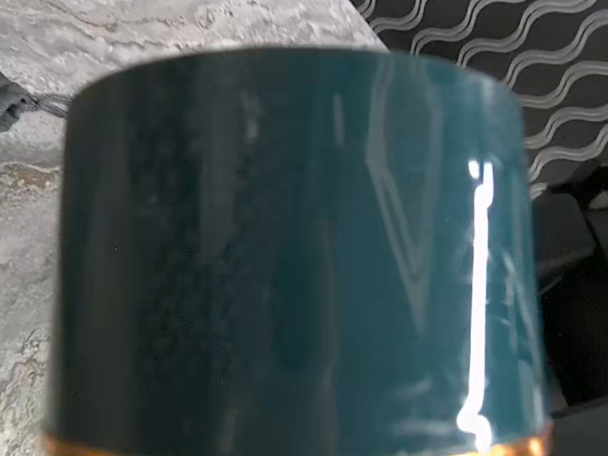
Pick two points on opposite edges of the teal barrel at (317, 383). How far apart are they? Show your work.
True size ≈ 6.1 cm
Edges: (48, 383), (544, 383)
Size in the image = 544 - 48 = 496 px
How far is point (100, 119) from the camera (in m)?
0.067
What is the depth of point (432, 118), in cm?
6.4
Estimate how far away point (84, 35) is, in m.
0.350
